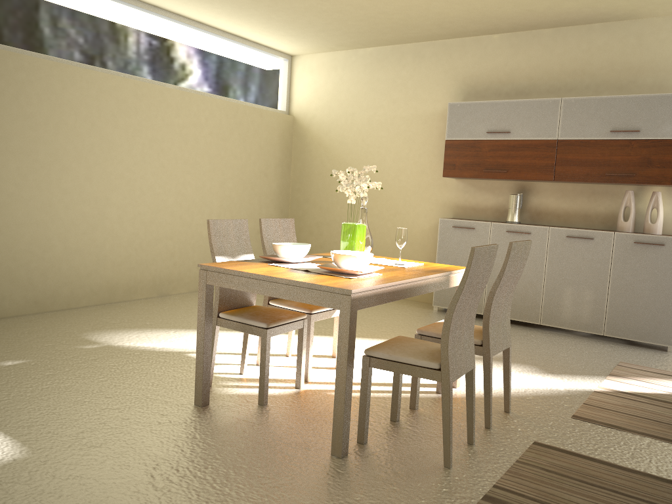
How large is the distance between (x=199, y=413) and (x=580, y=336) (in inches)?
154

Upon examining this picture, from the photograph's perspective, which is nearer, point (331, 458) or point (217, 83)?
point (331, 458)

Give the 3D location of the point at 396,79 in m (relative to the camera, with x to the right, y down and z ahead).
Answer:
(0.72, -2.04, 6.88)

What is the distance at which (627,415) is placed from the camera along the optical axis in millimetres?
3477

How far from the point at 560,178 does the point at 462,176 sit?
3.24 ft

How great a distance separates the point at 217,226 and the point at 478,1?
334 cm

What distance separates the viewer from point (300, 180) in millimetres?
7760

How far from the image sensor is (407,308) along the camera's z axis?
6.45m

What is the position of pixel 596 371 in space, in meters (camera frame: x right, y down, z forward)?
(1.96, 0.90, 4.39)

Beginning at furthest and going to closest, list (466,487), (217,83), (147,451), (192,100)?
1. (217,83)
2. (192,100)
3. (147,451)
4. (466,487)

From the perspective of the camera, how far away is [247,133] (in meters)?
7.06

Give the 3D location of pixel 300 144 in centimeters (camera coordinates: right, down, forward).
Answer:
(-48, -143, 773)

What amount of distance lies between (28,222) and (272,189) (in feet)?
10.5

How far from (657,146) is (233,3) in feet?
13.6

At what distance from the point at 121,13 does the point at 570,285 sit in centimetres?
505

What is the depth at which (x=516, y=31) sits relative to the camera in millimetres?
6031

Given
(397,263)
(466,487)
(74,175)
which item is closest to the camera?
(466,487)

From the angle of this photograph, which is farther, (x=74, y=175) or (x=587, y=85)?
(x=587, y=85)

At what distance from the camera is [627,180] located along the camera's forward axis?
5231 mm

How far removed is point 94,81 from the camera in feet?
17.6

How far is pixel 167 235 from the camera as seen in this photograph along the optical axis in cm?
624

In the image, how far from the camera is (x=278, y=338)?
4.78 metres

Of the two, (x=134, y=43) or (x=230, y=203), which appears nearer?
(x=134, y=43)
